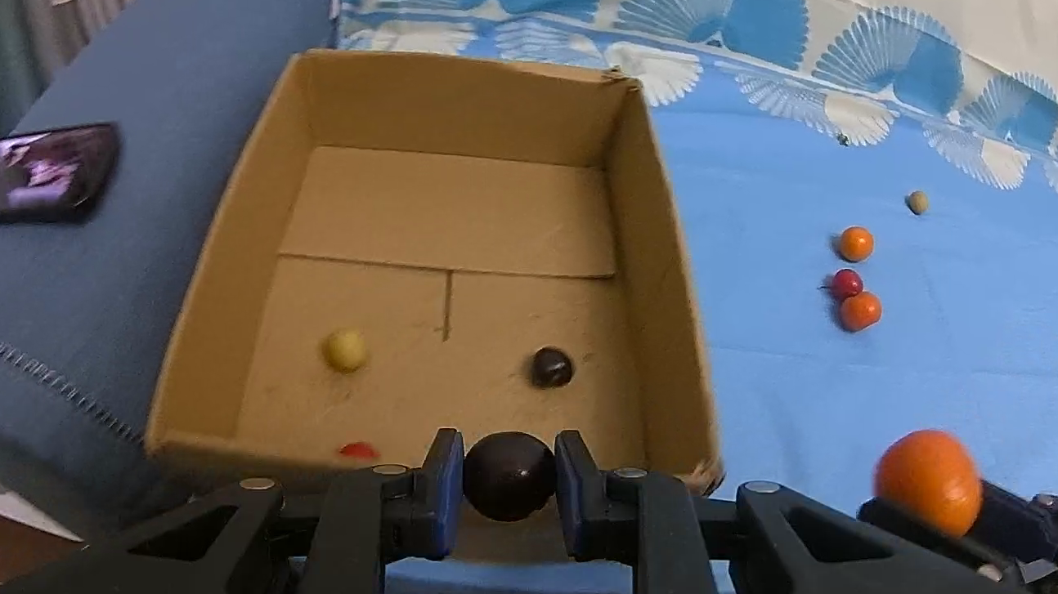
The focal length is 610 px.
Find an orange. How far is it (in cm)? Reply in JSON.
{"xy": [926, 471], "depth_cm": 14.5}
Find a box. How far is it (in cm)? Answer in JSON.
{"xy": [454, 209], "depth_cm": 49.4}
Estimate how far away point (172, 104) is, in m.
0.37
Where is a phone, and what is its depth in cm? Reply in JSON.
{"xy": [49, 176], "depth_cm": 27.9}
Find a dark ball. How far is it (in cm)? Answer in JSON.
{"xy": [508, 467], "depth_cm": 14.0}
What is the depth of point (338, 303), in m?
0.43
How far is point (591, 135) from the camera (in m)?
0.51
